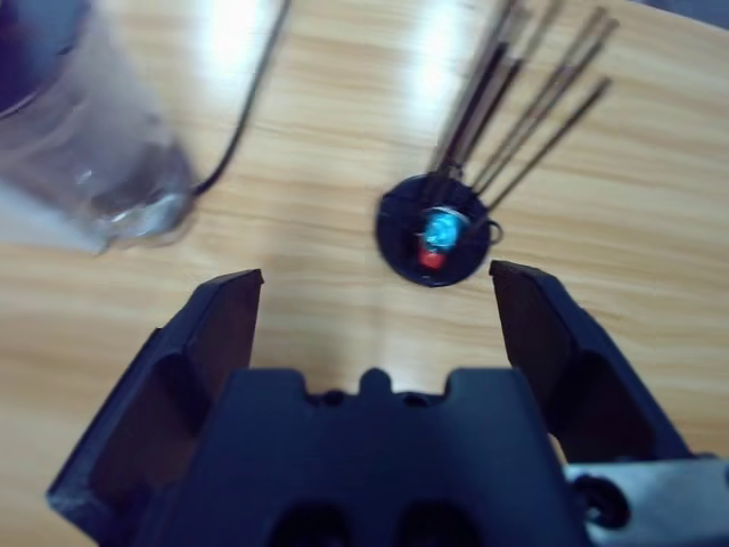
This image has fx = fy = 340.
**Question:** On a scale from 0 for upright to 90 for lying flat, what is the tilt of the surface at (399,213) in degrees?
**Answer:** 87

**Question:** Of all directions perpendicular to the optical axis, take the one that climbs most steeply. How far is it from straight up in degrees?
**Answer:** 74

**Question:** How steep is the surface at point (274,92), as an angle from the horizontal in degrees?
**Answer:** 0

